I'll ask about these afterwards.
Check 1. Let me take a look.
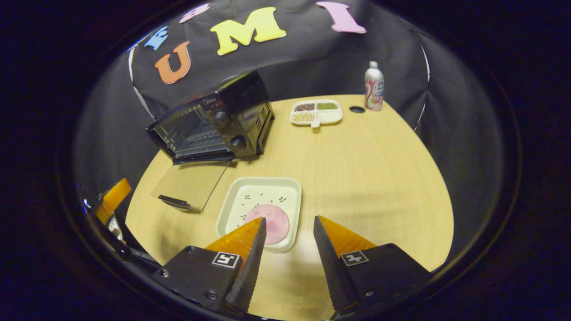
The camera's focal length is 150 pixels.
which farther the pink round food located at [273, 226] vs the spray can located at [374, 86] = the spray can
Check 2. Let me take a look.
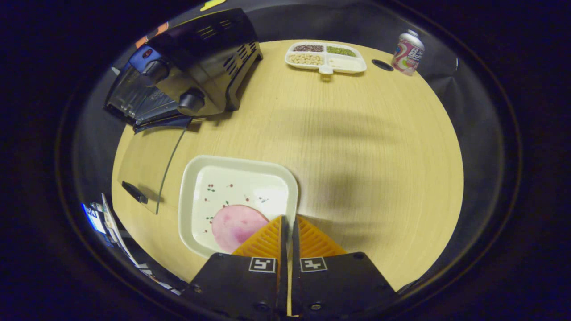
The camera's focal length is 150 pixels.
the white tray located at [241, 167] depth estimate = 15.6 cm
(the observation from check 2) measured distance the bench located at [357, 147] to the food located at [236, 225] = 16.7 cm
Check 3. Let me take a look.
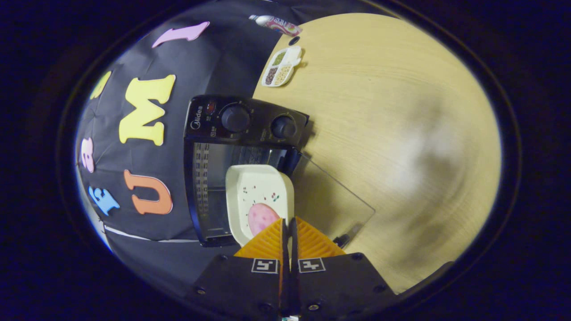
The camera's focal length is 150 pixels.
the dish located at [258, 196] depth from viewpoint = 19.4 cm
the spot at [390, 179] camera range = 14.0 cm
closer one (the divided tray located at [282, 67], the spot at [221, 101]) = the spot at [221, 101]
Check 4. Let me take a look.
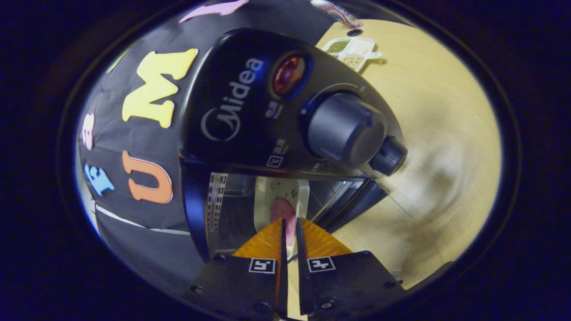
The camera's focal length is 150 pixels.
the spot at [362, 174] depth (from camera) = 11.0 cm
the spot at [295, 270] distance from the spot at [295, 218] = 23.6 cm
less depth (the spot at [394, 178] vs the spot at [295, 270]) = the spot at [394, 178]
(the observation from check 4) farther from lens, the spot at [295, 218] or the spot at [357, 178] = the spot at [295, 218]
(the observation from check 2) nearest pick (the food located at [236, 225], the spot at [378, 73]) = the food located at [236, 225]
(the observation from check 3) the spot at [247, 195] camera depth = 21.7 cm
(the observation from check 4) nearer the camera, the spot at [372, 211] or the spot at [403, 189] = the spot at [403, 189]
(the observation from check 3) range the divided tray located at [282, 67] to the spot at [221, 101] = 26.8 cm
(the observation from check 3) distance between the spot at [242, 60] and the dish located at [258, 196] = 61.8 cm
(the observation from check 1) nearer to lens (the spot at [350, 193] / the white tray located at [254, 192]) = the spot at [350, 193]
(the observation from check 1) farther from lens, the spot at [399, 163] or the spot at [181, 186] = the spot at [181, 186]
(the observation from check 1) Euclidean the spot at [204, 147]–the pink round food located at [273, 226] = 30.6 cm
